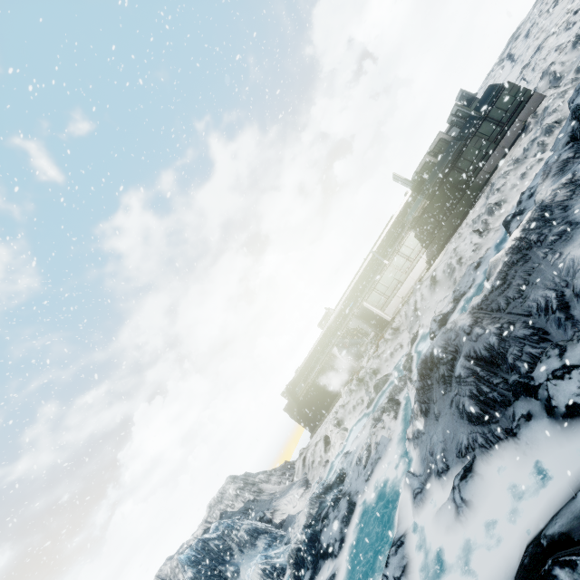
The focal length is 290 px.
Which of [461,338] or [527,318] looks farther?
[461,338]

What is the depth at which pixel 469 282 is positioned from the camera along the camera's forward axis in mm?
15086

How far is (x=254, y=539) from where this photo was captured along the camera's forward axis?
1962 cm

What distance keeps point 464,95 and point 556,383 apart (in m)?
36.6

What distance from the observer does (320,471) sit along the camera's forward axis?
68.5 feet

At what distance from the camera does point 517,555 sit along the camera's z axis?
16.5 ft

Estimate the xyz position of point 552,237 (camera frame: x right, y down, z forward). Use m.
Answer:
(6.99, -1.39, 7.73)

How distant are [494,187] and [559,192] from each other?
37.0 feet

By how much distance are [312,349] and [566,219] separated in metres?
25.0

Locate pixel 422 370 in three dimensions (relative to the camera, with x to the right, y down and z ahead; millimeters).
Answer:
(4721, 2852, 10312)

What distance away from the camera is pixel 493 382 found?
726 cm

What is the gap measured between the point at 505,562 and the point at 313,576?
9.66 metres

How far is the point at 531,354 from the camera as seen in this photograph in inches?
265

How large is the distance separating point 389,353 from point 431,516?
13657mm

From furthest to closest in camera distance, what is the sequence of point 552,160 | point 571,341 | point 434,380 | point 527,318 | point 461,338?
point 552,160 → point 434,380 → point 461,338 → point 527,318 → point 571,341

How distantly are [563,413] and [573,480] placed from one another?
3.92 feet

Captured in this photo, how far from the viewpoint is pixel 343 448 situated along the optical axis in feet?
64.6

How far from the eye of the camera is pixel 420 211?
2291 centimetres

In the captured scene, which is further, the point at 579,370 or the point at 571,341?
the point at 571,341

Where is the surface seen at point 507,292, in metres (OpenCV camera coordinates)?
(6.16, 0.06, 8.20)

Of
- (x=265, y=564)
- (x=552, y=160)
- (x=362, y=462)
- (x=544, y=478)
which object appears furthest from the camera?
(x=265, y=564)

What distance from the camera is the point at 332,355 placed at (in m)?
26.7

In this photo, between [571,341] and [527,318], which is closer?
[571,341]
